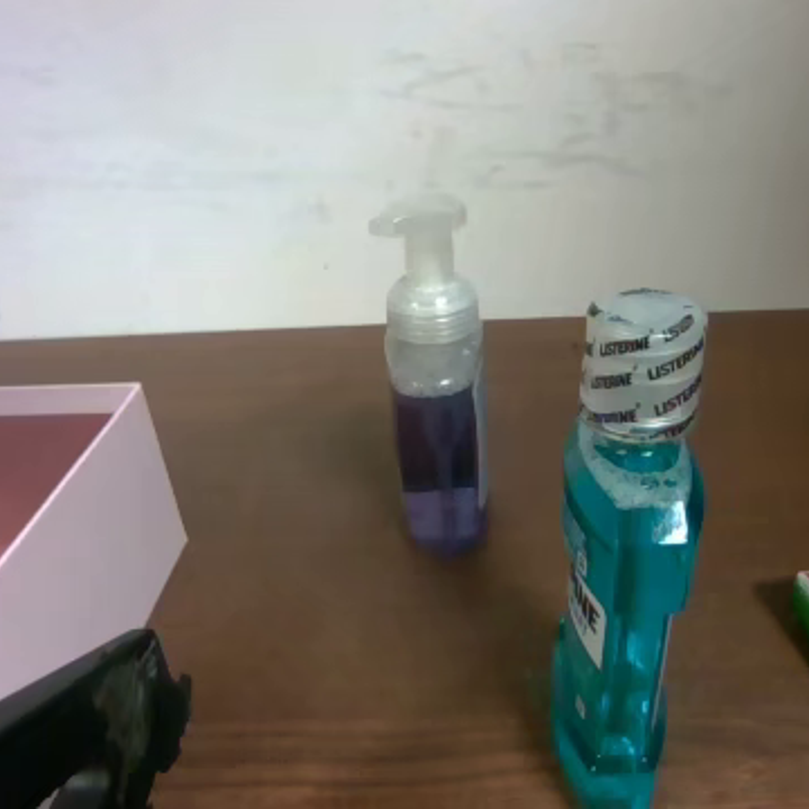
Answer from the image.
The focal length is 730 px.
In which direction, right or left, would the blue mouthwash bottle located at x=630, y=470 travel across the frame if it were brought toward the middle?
left

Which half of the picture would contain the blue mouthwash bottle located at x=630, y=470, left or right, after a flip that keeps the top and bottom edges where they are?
left

